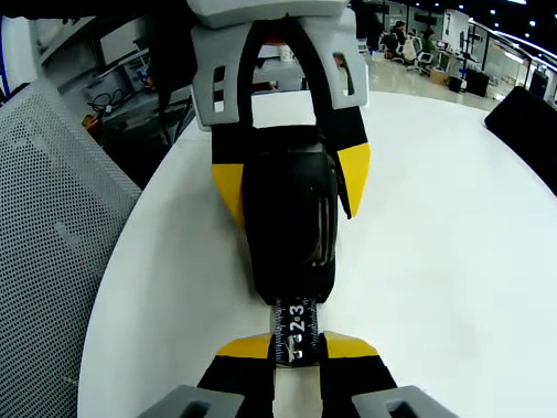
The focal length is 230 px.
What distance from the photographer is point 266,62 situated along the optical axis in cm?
94.1

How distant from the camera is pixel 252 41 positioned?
0.338ft

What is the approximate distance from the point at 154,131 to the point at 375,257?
1383mm

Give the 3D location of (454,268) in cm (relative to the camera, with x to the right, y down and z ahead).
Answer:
(13.2, 4.2, 13.4)

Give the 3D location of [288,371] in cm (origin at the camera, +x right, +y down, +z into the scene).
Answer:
(0.4, 8.9, 10.7)

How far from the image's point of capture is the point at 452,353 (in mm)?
93

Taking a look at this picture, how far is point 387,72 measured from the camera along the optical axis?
3.342 m

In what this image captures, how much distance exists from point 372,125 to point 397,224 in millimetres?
184

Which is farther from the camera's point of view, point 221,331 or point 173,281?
point 173,281

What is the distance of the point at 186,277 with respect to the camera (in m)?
0.157

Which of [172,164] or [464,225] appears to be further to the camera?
[172,164]

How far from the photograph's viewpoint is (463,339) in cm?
9.7

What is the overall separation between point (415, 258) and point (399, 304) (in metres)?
0.040

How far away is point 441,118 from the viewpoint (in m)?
0.321

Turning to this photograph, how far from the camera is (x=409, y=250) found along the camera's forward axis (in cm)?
15.2

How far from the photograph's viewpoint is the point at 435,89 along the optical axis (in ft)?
9.029

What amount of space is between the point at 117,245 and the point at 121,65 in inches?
53.85

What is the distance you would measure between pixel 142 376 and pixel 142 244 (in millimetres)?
115

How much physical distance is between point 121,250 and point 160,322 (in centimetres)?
9.0

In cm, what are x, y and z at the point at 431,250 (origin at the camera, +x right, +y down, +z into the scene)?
(11.6, 3.0, 14.9)

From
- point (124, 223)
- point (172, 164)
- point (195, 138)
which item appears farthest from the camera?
point (195, 138)

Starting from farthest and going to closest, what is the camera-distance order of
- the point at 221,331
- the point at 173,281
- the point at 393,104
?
the point at 393,104 > the point at 173,281 > the point at 221,331

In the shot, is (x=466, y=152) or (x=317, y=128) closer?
(x=317, y=128)
